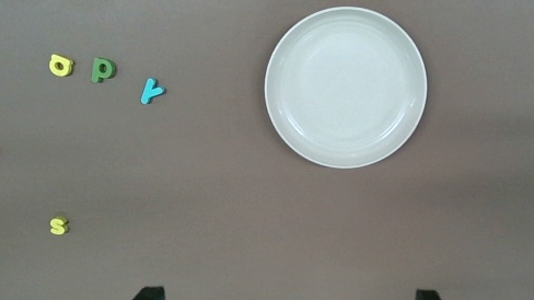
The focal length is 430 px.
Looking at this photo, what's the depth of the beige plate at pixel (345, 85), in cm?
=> It's 53.8 centimetres away.
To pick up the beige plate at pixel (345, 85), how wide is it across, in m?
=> I'd estimate 0.200 metres.
